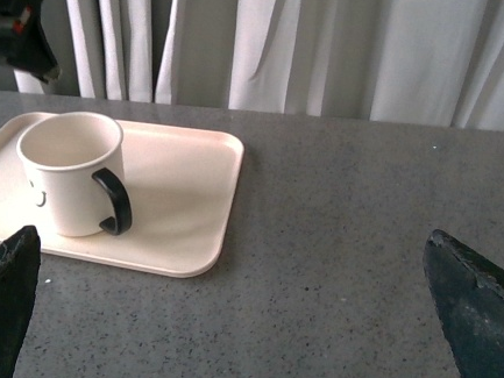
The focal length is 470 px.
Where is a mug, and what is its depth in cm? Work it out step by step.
Pixel: (69, 150)
Edges: (67, 114), (80, 236)
Size in the image = sqrt((80 - 67)^2 + (236 - 114)^2) = 123 px
Actual size: about 11.7 cm
Distance from the camera = focal length * actual size / size in the image = 470 * 11.7 / 123 = 44.7 cm
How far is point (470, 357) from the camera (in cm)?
8.5
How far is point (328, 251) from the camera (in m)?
0.418
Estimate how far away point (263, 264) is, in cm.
40.5
